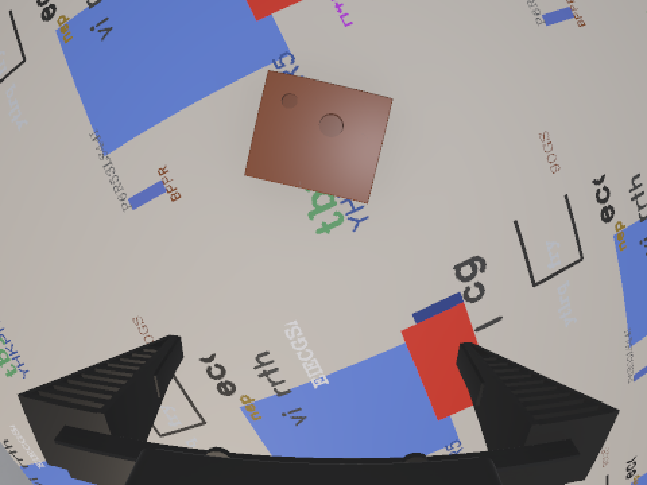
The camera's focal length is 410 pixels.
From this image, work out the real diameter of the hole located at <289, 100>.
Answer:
0.8 cm
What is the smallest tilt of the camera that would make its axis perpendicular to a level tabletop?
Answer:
12 degrees
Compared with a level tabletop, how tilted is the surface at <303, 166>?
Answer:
0 degrees
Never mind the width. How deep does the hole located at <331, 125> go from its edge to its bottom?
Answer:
0.8 cm
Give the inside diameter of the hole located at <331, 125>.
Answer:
1.1 cm
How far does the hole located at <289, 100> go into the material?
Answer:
0.4 cm
